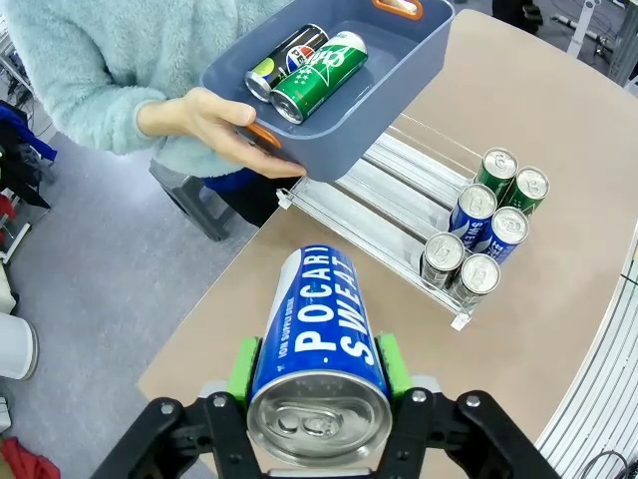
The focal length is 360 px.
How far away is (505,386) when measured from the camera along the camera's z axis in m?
0.47

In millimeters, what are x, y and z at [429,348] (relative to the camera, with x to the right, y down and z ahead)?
(166, 162, 517)

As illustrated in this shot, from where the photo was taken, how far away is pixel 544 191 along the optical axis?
42.6 centimetres

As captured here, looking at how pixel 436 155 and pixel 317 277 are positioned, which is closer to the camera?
pixel 317 277

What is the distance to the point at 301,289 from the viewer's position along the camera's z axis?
155 millimetres

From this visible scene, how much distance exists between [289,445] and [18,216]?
9.944 ft

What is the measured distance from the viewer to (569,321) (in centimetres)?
48.2

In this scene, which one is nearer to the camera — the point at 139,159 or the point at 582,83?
the point at 582,83

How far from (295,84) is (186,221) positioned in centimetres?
150.9

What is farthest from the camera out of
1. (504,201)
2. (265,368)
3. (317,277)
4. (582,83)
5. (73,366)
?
(73,366)

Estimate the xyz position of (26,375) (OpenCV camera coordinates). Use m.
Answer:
(-1.742, 0.787, 1.506)

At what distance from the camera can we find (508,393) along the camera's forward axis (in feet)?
1.53

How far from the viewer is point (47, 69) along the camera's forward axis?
338mm

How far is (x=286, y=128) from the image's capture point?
40.9cm

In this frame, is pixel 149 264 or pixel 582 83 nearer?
pixel 582 83

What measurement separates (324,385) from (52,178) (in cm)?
288.2

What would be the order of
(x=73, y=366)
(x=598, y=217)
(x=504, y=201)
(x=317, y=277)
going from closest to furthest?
(x=317, y=277), (x=504, y=201), (x=598, y=217), (x=73, y=366)

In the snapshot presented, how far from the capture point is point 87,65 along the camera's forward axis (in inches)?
14.77

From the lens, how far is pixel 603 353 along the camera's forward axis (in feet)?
1.81

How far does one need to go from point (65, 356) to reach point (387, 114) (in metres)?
2.06

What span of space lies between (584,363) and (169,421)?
0.77m

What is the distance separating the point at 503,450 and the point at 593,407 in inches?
28.66

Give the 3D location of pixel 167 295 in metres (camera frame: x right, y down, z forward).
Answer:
(-0.727, 0.253, 1.602)
